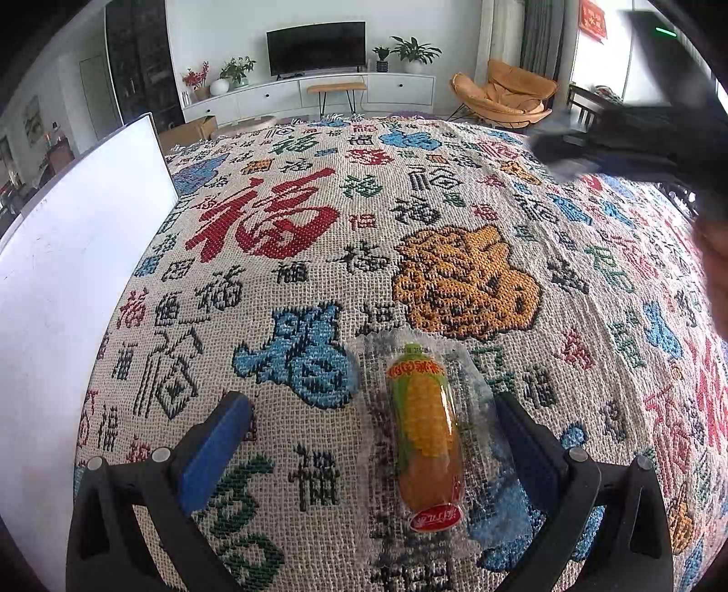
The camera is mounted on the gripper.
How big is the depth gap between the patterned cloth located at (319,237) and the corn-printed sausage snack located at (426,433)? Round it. Around 9cm deeper.
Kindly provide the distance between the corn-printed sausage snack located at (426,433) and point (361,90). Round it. Best guess: 270cm.
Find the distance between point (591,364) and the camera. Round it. 12cm or so.
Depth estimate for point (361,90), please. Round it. Looks like 190cm.
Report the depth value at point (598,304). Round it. Looks like 14cm.
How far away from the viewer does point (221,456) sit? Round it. I'd estimate 8cm.
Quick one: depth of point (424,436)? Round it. The depth is 9cm.
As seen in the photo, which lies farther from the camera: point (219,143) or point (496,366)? Point (219,143), it's more distant.
